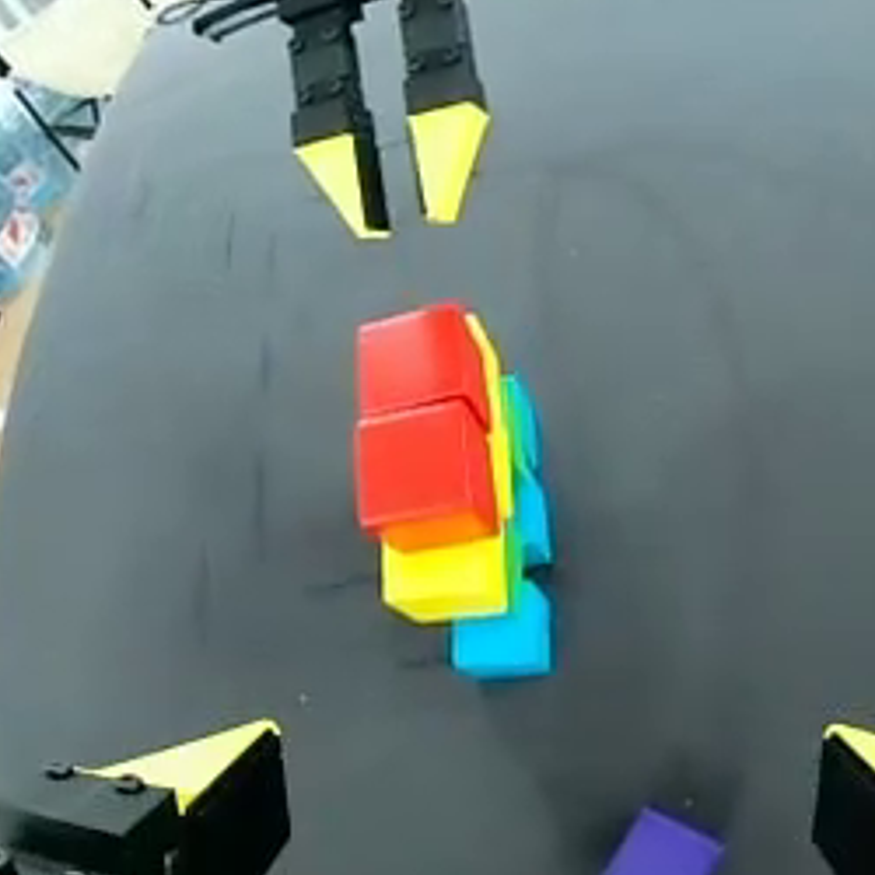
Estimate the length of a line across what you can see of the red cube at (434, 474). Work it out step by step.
Actual size ≈ 3.4 cm
Edges: (358, 485), (489, 467)
Size in pixels = √((489 - 358)² + (485 - 467)²) = 132 px
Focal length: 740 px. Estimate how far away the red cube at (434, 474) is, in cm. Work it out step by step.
Depth = focal length × actual size / size in pixels = 740 × 3.4 / 132 = 19.1 cm
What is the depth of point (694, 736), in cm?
25.6
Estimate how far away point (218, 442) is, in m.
0.348
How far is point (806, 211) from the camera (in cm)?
33.5
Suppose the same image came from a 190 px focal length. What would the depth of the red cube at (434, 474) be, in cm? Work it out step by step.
Depth = focal length × actual size / size in pixels = 190 × 3.4 / 132 = 4.9 cm
